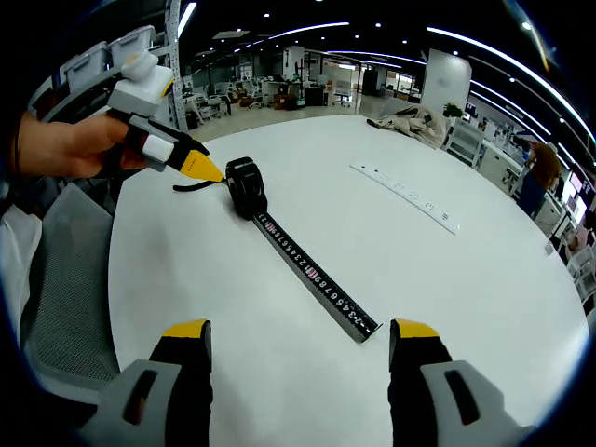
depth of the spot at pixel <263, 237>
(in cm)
The depth is 29.0 centimeters.
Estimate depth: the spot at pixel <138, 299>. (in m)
About 0.198 meters.
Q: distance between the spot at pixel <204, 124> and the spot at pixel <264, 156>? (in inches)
About 163.3 inches.
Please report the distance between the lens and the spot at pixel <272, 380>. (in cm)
Its depth is about 15.6 centimeters.
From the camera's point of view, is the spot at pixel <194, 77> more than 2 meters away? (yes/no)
Yes.
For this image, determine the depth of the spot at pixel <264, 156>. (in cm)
Maybe 48.8 centimeters.
